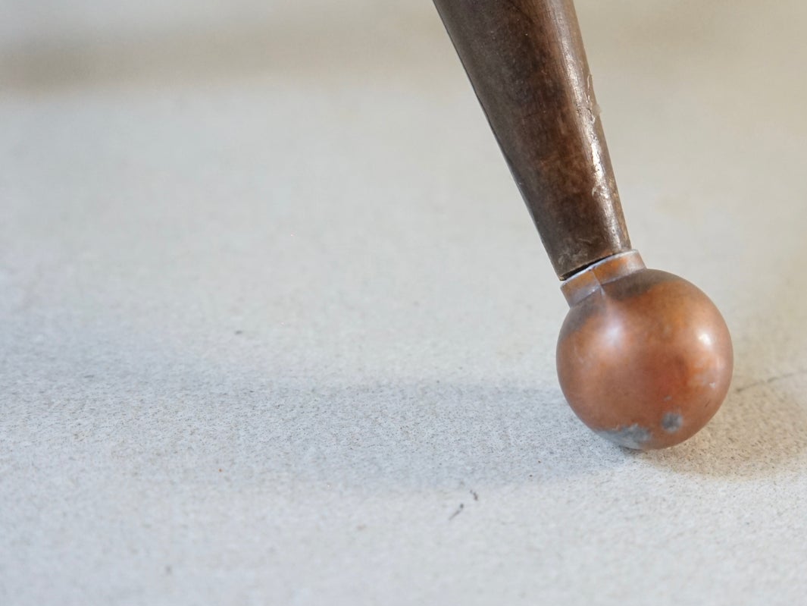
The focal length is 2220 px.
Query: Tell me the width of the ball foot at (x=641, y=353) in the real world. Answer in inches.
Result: 1.0 inches
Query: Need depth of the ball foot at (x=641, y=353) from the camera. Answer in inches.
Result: 12.8 inches
